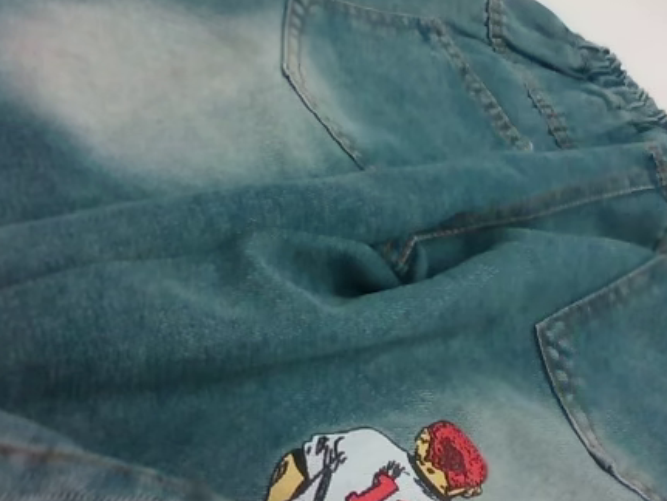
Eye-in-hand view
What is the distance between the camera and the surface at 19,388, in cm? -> The depth is 22.0 cm.
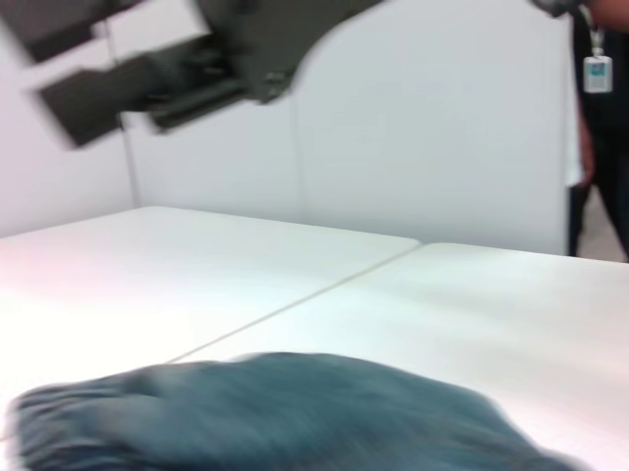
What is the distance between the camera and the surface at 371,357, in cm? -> The depth is 44.1 cm.
